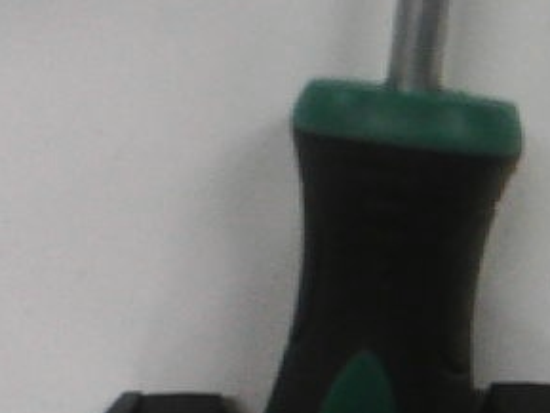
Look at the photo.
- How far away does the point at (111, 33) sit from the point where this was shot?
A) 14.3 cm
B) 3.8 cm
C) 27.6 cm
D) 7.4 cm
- A)
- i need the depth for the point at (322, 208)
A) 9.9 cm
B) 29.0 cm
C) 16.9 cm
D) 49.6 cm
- A)
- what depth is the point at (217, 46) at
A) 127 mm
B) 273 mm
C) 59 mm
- A)
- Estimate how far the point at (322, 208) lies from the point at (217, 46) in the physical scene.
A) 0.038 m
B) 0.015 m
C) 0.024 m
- A)
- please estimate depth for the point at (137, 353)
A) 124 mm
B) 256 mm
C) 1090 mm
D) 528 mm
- A)
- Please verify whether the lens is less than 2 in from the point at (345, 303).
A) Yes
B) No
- B)
